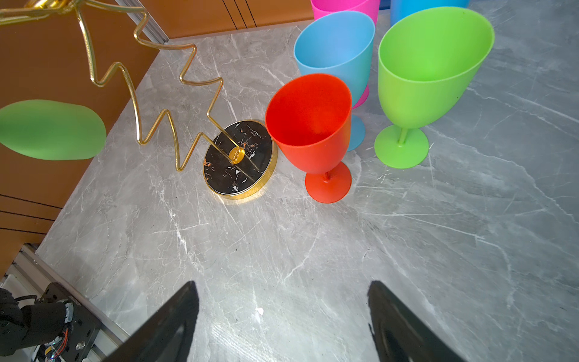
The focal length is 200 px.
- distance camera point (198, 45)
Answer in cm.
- Roughly 64.7 cm from the viewpoint.
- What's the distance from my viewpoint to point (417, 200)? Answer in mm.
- Around 283 mm.
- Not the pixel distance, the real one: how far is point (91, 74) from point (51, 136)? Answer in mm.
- 151 mm or so.
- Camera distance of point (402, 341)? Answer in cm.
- Close to 6.9 cm.
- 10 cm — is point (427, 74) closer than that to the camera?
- no
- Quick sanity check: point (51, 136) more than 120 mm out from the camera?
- yes
